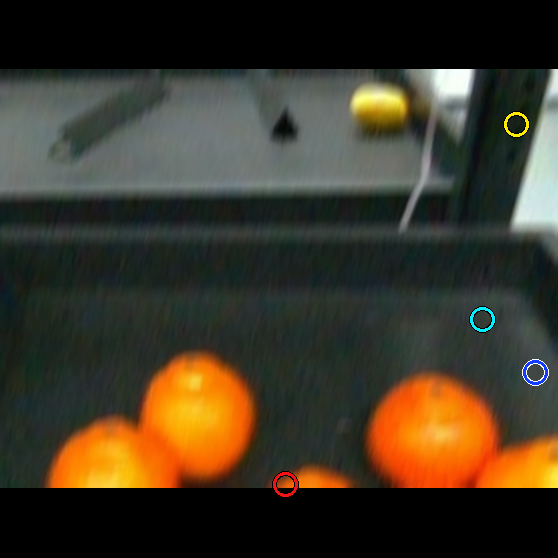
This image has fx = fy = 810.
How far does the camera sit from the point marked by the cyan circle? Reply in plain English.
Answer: Seen from the camera, the point marked by the cyan circle lies at a depth of 89.3 cm.
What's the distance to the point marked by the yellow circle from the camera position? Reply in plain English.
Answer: The photo places the point marked by the yellow circle at a depth of 92.0 cm.
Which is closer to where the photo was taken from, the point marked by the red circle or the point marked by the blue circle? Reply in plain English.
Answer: In this photo, of the point marked by the red circle and the point marked by the blue circle, the one closer to the camera is the point marked by the red circle.
